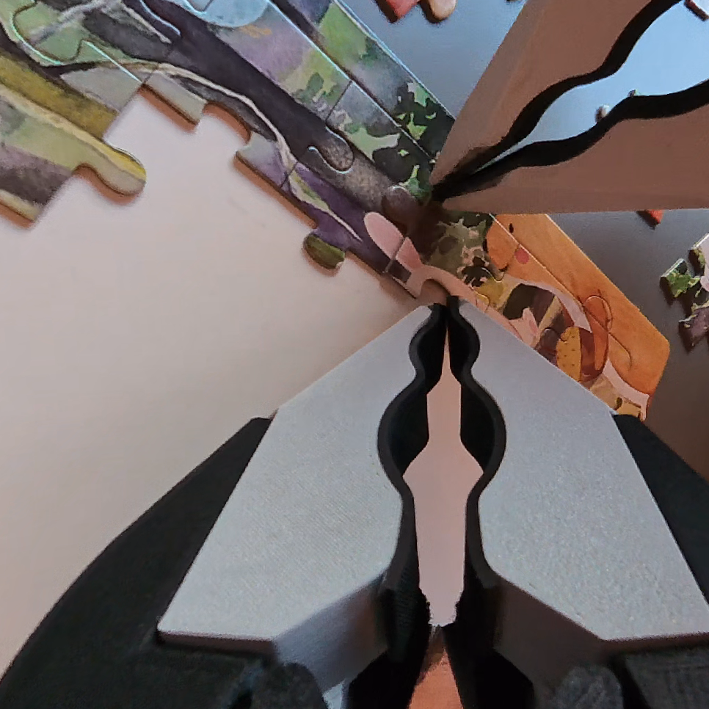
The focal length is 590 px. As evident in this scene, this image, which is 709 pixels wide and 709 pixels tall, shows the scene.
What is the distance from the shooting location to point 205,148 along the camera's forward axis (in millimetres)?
131

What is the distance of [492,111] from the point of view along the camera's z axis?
0.121m

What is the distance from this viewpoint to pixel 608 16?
103 millimetres

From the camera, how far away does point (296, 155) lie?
0.138m

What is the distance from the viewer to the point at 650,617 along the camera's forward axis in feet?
0.200

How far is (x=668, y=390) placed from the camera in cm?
19.7

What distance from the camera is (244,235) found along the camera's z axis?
0.439ft
